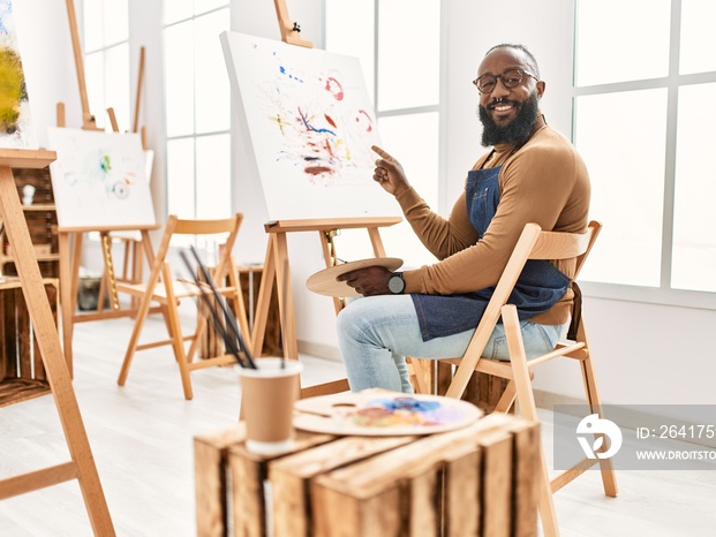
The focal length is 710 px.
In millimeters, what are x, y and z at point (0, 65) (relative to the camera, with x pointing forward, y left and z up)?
(1784, 884, 503)

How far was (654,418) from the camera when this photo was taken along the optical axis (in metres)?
2.62

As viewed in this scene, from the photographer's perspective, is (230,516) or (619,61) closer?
(230,516)

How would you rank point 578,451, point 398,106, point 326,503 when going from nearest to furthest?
point 326,503 → point 578,451 → point 398,106

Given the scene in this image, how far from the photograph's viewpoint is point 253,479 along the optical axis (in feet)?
3.36

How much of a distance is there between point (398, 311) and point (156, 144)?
4.02 metres

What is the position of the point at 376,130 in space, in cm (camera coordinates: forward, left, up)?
(268, -7, 52)

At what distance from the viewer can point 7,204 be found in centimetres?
170

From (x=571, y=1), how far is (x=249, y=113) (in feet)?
4.53

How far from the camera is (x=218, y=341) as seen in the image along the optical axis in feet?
12.7

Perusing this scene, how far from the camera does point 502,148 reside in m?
2.13

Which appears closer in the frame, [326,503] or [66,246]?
[326,503]

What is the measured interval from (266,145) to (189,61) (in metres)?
3.03

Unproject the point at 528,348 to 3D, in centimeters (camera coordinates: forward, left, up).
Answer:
(190, -46, -21)

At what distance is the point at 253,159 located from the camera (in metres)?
2.25

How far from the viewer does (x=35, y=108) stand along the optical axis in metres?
6.26

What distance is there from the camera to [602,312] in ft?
9.00

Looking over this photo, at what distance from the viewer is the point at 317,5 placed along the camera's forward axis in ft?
13.0

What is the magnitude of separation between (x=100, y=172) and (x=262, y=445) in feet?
11.3

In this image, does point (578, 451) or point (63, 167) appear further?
point (63, 167)

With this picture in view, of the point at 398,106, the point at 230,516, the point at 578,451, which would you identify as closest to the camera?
the point at 230,516

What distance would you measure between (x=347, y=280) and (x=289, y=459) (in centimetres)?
99

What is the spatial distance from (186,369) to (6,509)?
4.03 ft
